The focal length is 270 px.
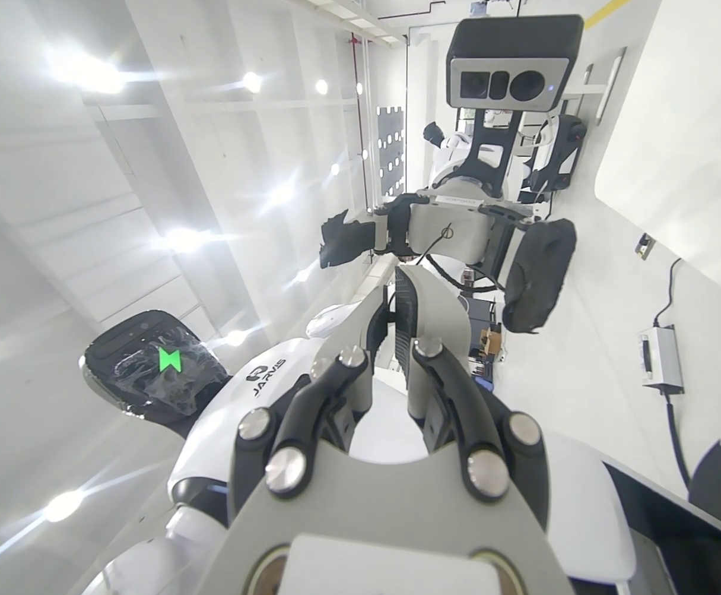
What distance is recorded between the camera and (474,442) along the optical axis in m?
0.069

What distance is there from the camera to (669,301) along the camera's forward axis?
112.9 centimetres

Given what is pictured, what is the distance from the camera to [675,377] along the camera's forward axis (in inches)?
39.89

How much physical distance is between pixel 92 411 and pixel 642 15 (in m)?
5.855

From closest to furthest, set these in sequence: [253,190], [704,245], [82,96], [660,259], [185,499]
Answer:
[704,245] → [185,499] → [660,259] → [82,96] → [253,190]

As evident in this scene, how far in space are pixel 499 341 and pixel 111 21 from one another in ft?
20.461

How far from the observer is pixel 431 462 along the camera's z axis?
2.71 inches

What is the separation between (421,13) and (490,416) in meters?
7.728

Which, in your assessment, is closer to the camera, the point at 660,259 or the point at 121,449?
the point at 660,259

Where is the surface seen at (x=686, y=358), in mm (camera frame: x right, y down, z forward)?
(1405, 262, 1000)

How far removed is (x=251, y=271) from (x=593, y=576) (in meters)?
4.549

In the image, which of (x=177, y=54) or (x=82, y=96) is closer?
(x=82, y=96)

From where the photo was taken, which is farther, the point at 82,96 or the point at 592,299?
the point at 82,96

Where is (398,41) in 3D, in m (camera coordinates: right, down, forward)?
(0.860, -5.661, 5.455)

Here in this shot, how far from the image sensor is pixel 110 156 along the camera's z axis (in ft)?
8.929

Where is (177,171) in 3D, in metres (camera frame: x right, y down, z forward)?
(-2.059, -1.457, 3.203)

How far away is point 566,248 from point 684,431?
1.583 metres

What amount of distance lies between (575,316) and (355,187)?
577.4 centimetres

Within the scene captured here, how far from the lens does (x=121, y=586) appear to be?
326mm

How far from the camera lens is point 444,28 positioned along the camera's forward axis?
194.81 inches

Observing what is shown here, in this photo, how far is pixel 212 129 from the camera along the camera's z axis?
335.7 centimetres

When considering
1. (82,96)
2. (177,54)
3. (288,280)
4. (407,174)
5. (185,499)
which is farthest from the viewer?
(407,174)

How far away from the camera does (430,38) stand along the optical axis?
514.9cm
